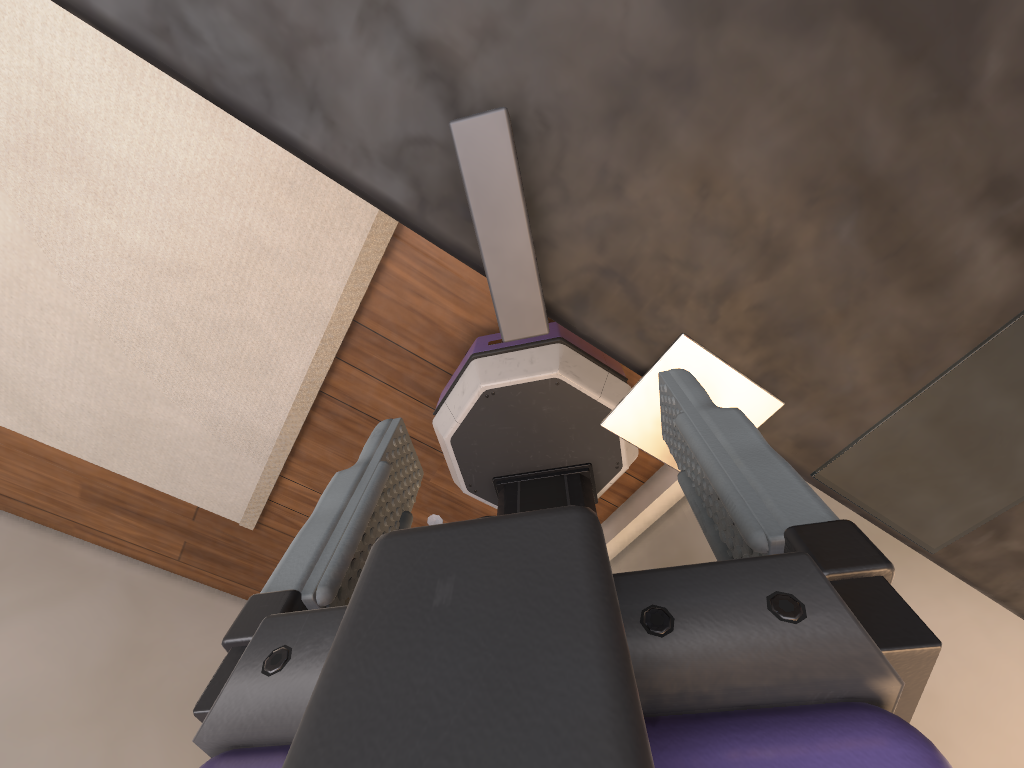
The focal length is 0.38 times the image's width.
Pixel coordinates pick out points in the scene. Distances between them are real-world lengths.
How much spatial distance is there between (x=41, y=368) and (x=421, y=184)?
1.622 metres

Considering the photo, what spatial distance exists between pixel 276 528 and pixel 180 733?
66.0cm

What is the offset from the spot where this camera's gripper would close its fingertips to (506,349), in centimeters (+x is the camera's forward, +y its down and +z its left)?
(78.9, -9.5, 2.0)

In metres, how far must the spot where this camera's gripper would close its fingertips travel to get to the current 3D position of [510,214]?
0.124

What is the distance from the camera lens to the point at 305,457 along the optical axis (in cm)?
133.8

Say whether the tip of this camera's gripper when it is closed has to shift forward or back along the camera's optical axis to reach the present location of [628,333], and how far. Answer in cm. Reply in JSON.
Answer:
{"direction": "forward", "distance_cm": 12.2}

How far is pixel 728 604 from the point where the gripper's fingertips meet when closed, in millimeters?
102

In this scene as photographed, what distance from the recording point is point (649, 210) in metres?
0.243

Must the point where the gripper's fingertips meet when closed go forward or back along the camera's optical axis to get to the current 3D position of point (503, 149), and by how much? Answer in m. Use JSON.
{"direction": "forward", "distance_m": 0.049}

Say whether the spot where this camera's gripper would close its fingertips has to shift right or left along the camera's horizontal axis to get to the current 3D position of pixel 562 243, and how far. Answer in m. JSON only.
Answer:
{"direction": "right", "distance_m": 0.023}

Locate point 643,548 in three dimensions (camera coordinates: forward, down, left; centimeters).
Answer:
(128.6, 51.4, -41.1)

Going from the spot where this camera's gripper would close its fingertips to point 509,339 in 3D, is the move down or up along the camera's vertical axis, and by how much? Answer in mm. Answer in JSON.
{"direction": "up", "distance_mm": 43}

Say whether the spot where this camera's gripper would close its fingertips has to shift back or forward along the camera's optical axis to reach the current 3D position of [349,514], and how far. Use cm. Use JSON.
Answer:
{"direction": "back", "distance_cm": 4.5}

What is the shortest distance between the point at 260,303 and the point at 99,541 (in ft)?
4.278

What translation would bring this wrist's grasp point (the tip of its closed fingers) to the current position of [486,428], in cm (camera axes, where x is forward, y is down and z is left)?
(80.3, 8.8, 6.7)

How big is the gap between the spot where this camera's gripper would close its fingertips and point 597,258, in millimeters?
145

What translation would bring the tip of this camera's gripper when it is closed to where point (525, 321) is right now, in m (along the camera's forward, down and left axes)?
(0.091, -0.054, 0.000)

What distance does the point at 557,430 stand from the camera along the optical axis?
95.7cm

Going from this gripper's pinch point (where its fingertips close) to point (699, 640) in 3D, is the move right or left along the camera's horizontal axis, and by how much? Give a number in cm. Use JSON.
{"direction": "right", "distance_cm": 1.8}

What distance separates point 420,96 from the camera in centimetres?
22.0
